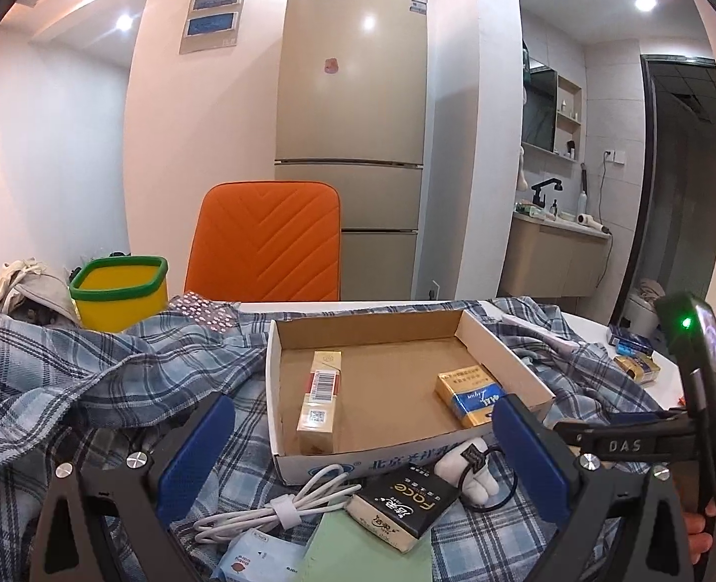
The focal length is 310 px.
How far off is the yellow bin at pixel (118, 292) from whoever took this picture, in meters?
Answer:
Looking through the camera, the yellow bin at pixel (118, 292) is about 0.270 m away.
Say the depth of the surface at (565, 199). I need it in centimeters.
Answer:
The surface at (565, 199) appears at a camera distance of 167.4 cm.
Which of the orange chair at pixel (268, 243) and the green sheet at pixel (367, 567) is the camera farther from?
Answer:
Checking the orange chair at pixel (268, 243) against the green sheet at pixel (367, 567), the farther from the camera turns out to be the orange chair.
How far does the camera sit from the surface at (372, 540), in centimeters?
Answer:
In this image, the depth of the surface at (372, 540) is roughly 12.9 cm.
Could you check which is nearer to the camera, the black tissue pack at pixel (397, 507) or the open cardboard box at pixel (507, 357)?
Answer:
In the comparison between the black tissue pack at pixel (397, 507) and the open cardboard box at pixel (507, 357), the closer to the camera is the black tissue pack.
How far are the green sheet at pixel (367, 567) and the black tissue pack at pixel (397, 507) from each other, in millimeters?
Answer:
The Euclidean distance from the green sheet at pixel (367, 567) to the black tissue pack at pixel (397, 507) measures 40 mm.
